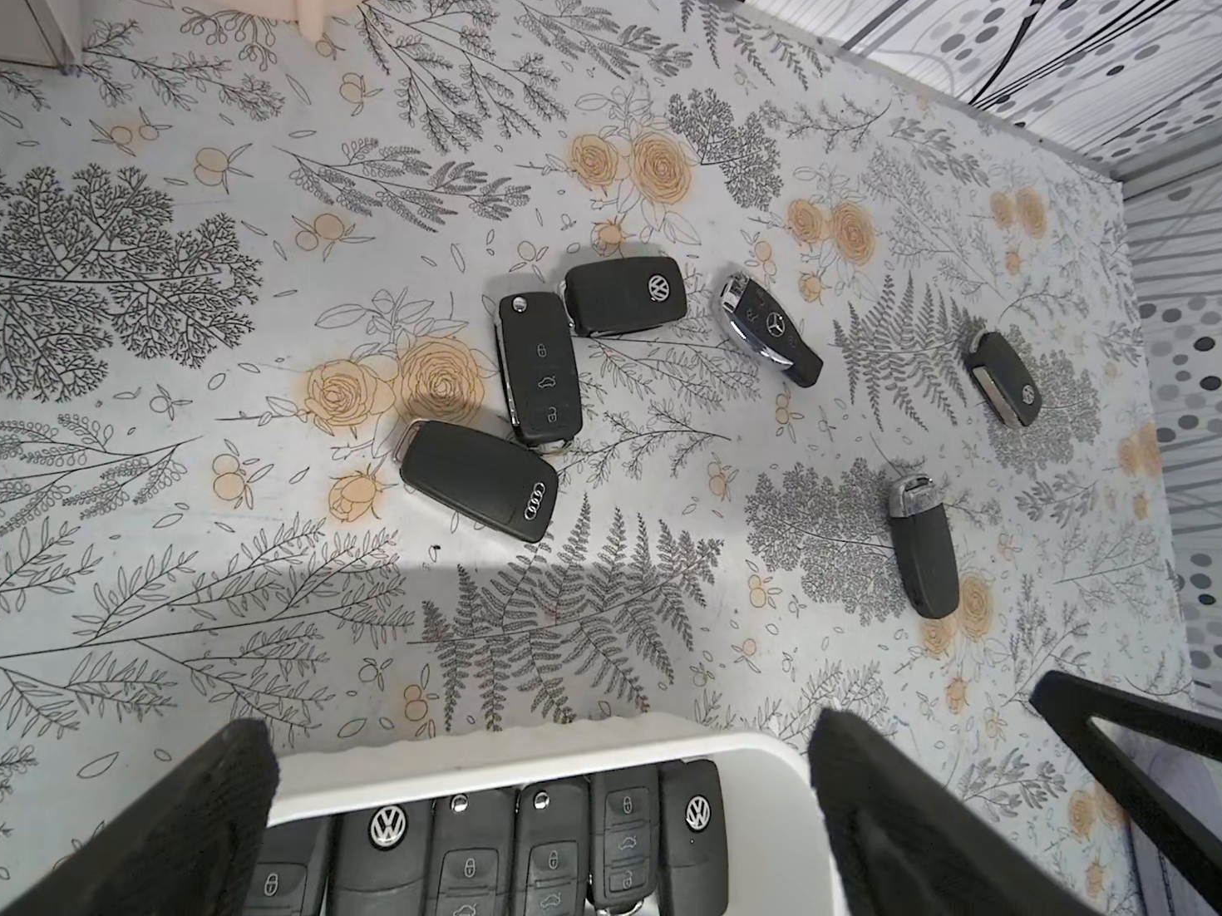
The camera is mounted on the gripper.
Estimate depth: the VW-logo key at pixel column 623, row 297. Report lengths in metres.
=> ~0.271m
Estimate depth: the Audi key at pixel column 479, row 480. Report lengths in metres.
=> ~0.230m
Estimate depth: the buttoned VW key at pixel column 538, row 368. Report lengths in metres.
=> ~0.249m
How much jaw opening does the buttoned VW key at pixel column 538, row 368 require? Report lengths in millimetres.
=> ~34mm
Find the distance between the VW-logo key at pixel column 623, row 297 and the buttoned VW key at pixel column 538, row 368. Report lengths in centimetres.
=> ~5.8cm
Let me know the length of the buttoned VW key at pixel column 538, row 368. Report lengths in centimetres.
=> ~6.4cm
